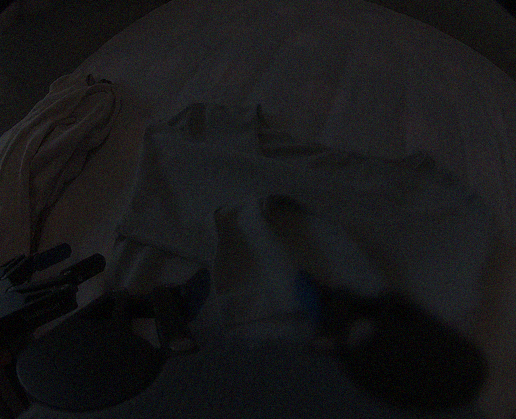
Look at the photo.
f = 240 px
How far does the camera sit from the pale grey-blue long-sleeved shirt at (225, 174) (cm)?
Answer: approximately 25.6 cm
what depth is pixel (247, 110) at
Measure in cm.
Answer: approximately 29.1 cm
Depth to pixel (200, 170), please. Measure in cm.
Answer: approximately 26.4 cm
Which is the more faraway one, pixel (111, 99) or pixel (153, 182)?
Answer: pixel (111, 99)
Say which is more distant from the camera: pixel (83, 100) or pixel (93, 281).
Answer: pixel (83, 100)
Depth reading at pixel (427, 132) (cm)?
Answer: approximately 27.4 cm
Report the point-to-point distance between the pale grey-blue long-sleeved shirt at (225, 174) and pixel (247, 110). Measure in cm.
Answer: approximately 10.0 cm
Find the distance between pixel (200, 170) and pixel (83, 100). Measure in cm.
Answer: approximately 27.0 cm
